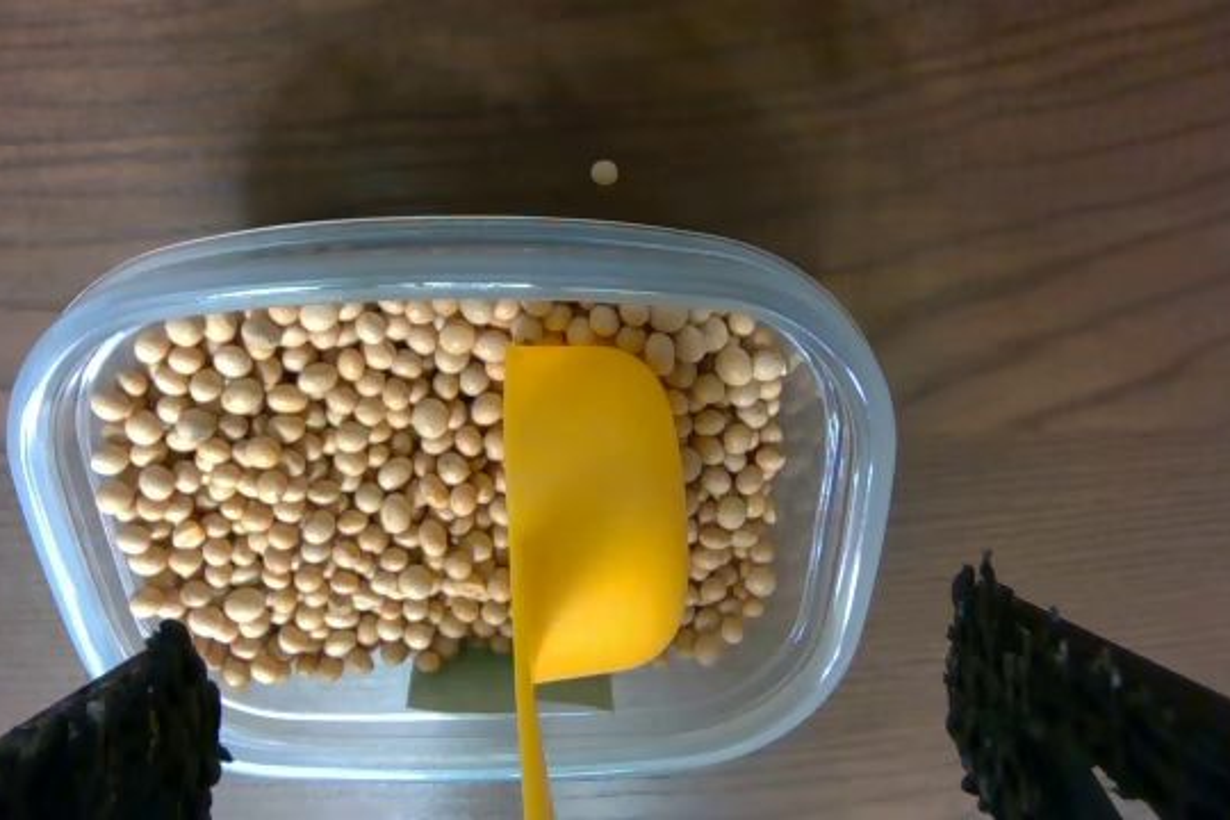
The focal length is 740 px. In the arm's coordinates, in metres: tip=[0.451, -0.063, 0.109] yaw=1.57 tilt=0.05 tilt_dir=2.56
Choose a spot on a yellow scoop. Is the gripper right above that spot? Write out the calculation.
Yellow scoop: at (595, 502)
Where the gripper would land: (548, 521)
Error right in the picture ~ 0.009 m
Error up in the picture ~ 0.002 m
Picture right, in the arm's axes = (cos(yaw), sin(yaw)) = (cos(1.57), sin(1.57)) = (0.001, 1.000)
Picture up, in the arm's axes = (-sin(yaw), cos(yaw)) = (-1.000, 0.001)
Move = error right * picture right + error up * picture up = 0.009 * (0.001, 1.000) + 0.002 * (-1.000, 0.001) = (-0.002, 0.009) m
Target = tip + move = (0.451, -0.063) + (-0.002, 0.009) = (0.449, -0.054) m
Distance to move = sqrt((-0.002)**2 + 0.009**2) = 0.009 m
Lined up (within 0.02 m)? 0.009 < 0.02, so yes
